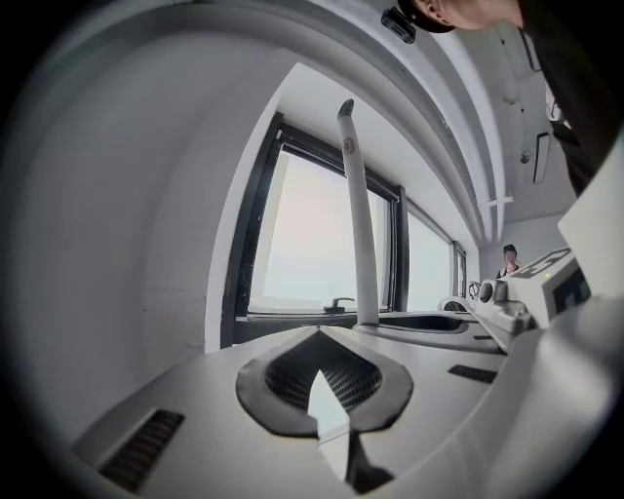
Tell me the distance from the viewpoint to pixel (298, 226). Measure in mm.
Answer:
617 millimetres
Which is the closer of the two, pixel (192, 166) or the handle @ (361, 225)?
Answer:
the handle @ (361, 225)
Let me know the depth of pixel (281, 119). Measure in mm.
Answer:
511 millimetres
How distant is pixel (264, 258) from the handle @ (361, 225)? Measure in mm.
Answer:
476 millimetres
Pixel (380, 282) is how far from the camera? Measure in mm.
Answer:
815 millimetres
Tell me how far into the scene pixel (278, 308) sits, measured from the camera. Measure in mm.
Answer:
541 millimetres
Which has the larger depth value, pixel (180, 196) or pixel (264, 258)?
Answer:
pixel (264, 258)
